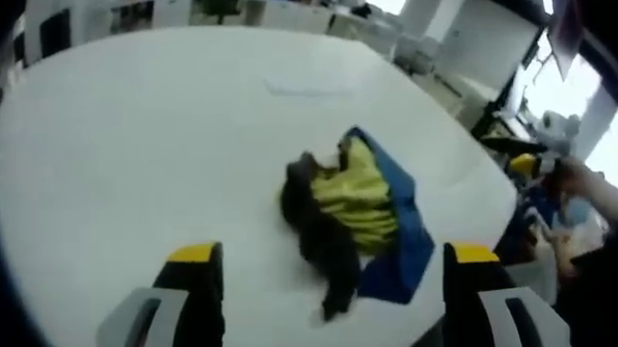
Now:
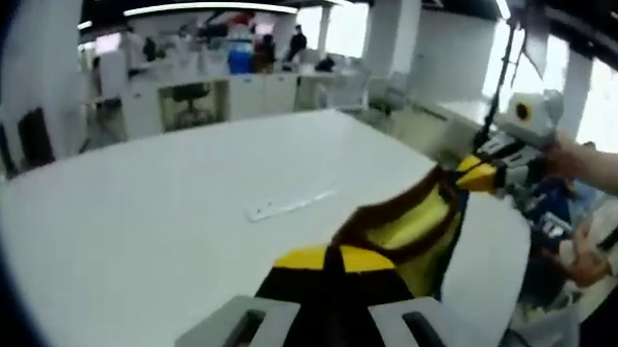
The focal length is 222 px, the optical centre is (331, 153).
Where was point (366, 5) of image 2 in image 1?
out of view
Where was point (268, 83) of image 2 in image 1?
[303, 13]
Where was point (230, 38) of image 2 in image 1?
out of view
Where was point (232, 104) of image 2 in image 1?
[262, 24]
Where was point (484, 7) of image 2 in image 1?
[531, 9]
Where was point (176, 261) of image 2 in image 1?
[189, 109]
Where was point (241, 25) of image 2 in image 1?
out of view
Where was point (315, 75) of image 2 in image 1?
[349, 16]
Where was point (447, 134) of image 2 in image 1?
[459, 108]
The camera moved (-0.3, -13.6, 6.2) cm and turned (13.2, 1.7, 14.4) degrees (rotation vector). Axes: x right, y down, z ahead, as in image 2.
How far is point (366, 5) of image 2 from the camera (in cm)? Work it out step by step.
In image 1: out of view, so can't triangulate
Estimated depth ≈ 509.7 cm
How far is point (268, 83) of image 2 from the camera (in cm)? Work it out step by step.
In image 1: (303, 13)
Lens distortion: too large to triangulate
Estimated depth ≈ 223.9 cm
